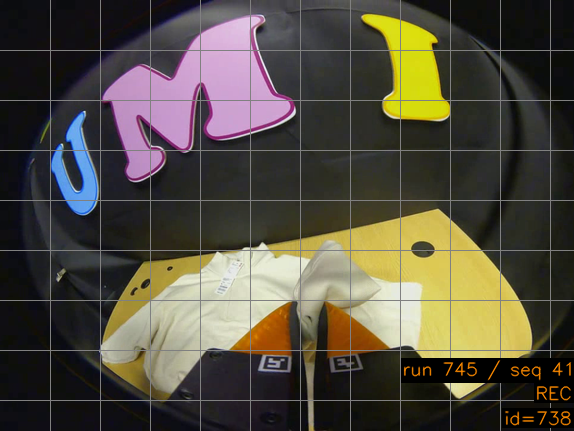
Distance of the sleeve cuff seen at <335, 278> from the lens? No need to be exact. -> Approx. 0.15m
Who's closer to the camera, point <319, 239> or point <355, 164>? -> Point <355, 164>
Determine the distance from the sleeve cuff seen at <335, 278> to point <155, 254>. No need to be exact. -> Approx. 0.64m
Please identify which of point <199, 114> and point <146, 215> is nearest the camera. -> Point <199, 114>
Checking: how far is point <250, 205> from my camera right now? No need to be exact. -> Approx. 0.40m
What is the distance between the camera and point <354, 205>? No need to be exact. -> Approx. 0.42m
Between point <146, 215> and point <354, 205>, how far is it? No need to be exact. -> Approx. 0.51m
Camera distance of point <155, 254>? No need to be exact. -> Approx. 0.54m
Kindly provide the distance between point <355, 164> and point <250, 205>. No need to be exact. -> Approx. 0.23m
